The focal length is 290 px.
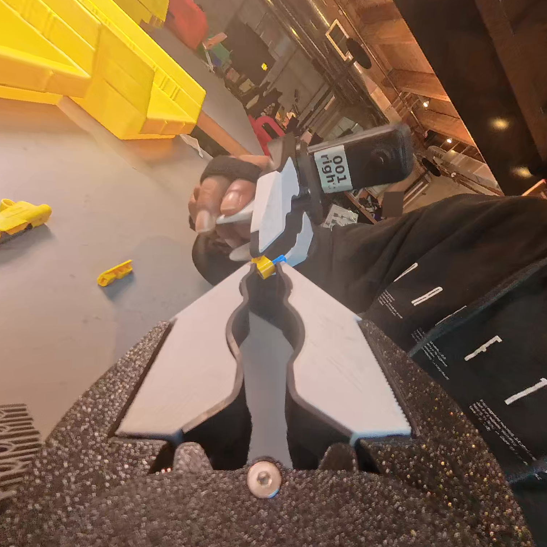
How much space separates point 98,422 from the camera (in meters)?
0.06

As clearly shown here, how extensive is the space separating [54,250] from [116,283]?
0.04m

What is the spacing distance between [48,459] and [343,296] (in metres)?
0.41

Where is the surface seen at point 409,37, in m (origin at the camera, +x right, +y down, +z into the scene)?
(2.012, -3.450, 4.613)

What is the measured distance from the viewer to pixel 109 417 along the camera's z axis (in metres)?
0.06

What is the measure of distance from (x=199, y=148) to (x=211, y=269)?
409mm

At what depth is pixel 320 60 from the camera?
5231 mm

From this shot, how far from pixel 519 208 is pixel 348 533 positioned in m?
0.38

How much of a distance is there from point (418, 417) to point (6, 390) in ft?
0.58

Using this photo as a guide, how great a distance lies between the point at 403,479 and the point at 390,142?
242 mm

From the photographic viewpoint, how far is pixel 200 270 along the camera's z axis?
318mm

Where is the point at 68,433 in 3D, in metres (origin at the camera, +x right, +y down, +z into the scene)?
(-0.044, 0.035, 0.060)

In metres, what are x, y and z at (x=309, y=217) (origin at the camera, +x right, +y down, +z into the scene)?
(0.032, -0.047, 0.258)

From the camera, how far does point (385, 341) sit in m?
0.09

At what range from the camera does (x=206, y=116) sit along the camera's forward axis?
0.64 metres

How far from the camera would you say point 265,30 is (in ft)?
16.26

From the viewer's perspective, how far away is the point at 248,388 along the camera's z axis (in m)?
0.24

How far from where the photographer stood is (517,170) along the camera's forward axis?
14.519 feet
